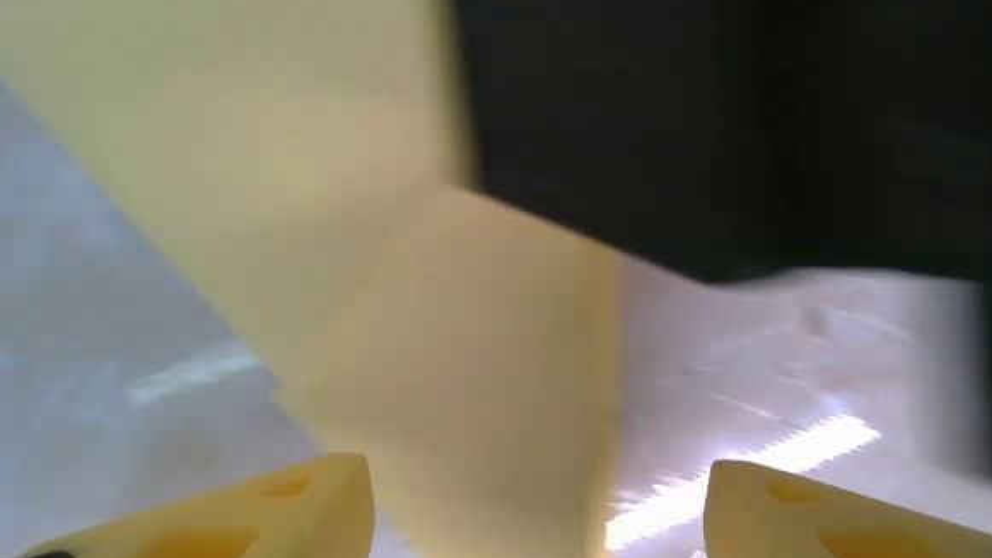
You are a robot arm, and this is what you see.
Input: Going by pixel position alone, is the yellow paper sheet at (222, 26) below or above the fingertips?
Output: The yellow paper sheet at (222, 26) appears above the fingertips in the photo.
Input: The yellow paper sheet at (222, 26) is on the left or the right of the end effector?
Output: Should be left.
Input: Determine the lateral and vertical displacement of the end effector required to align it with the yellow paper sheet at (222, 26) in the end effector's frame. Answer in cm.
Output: Move 6.4 cm left and 5.2 cm up.
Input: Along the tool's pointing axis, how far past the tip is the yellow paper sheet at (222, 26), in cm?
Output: Still 7.0 cm.
